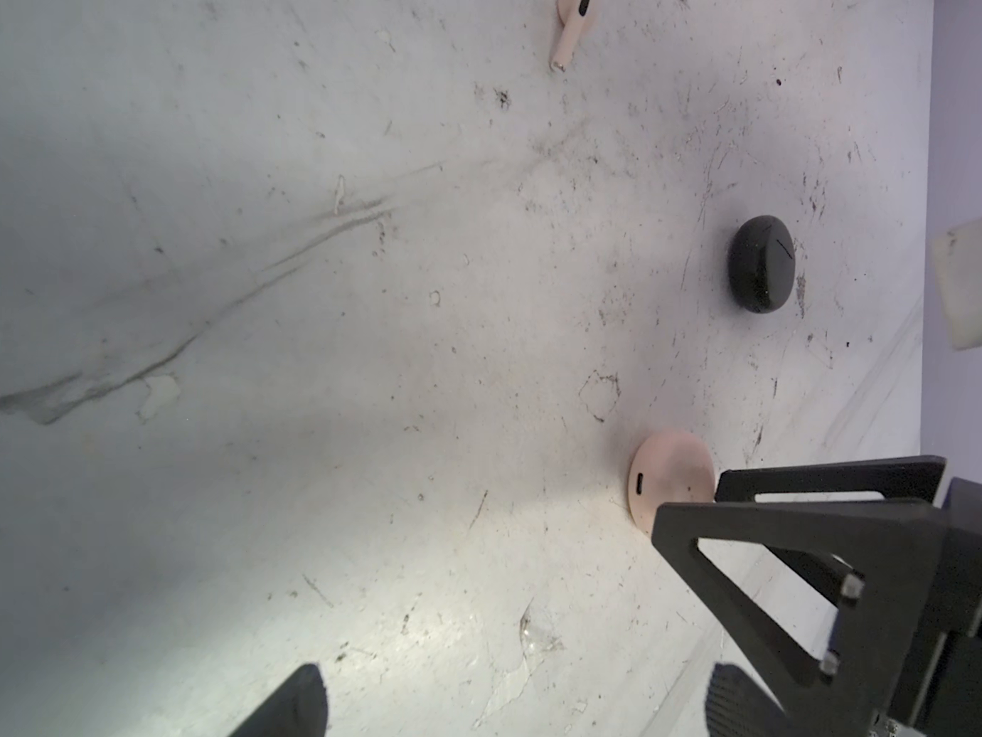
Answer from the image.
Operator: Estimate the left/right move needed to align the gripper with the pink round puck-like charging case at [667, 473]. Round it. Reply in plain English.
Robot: Should be 3 inches to the right.
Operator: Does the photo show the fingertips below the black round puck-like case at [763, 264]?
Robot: Yes.
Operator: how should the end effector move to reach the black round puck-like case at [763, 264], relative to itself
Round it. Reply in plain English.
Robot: 5 inches to the right, 2 inches up and 8 inches forward, gripper frame.
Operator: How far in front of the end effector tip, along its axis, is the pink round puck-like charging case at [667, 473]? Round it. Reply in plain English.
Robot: Estimated 5 inches.
